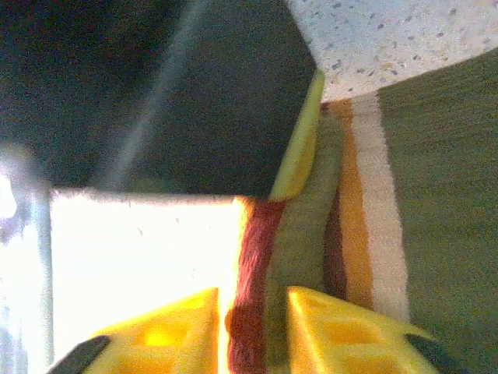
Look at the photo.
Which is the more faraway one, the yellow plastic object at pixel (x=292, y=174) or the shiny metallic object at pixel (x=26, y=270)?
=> The shiny metallic object.
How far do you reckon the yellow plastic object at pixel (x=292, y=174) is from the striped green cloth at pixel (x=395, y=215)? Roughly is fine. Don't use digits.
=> Forty-four millimetres.
